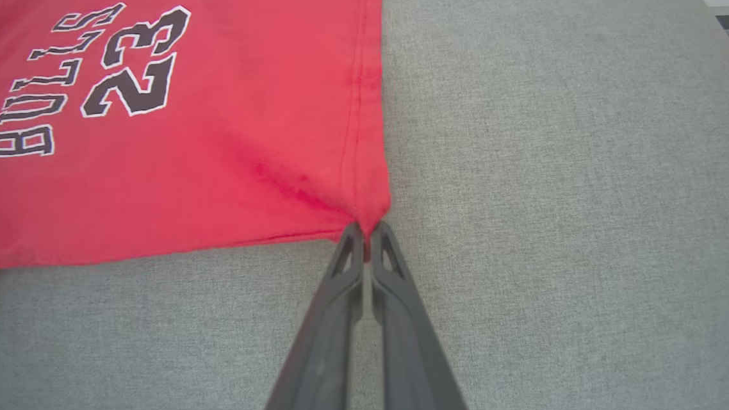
Comparing how far the surface at (695, 361) and the surface at (191, 32) are from the camera, the farther is the surface at (191, 32).
Of the surface at (546, 1) and the surface at (63, 191), the one in front from the camera's view is the surface at (63, 191).
The surface at (104, 0) sits 26.7 centimetres from the camera.
From the viewpoint of this photo, the surface at (79, 309) is 19.0 centimetres away.
From the lens, the surface at (413, 18) is about 23.9 centimetres away.
